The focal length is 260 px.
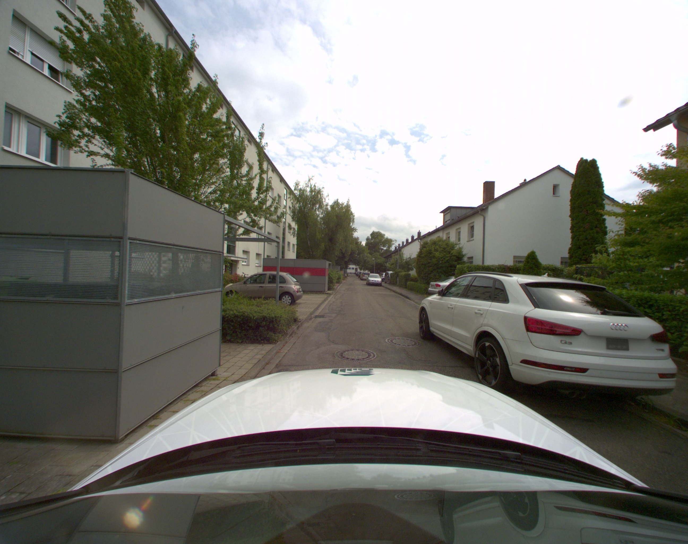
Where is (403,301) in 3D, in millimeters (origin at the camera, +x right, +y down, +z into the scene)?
(3062, 1706, 14465)

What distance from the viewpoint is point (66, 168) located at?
216 cm

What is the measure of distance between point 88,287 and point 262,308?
3.65 metres

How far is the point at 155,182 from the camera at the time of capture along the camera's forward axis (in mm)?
2358

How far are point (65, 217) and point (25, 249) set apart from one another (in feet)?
1.38

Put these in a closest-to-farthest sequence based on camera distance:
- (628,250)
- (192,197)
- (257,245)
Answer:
(192,197)
(628,250)
(257,245)

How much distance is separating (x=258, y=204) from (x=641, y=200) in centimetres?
879

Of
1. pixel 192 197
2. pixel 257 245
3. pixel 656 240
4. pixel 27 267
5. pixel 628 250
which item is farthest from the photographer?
pixel 257 245

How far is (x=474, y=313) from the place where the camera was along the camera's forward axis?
389 centimetres

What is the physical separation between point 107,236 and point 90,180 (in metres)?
0.48

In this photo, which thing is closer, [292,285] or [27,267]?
[27,267]

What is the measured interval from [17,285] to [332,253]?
32.1 m

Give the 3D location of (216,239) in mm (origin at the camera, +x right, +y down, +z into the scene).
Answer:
(-1796, -408, 3486)

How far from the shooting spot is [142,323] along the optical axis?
2324mm

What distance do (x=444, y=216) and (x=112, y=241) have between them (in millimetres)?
30633

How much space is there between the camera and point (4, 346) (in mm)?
2168

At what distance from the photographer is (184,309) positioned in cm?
290

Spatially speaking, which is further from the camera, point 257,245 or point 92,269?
point 257,245

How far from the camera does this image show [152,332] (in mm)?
2445

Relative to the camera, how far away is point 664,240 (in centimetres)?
432

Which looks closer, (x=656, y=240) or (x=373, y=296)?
(x=656, y=240)

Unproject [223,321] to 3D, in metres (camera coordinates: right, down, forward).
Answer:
(-1.84, 0.73, 3.76)

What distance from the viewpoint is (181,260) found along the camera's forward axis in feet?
9.21
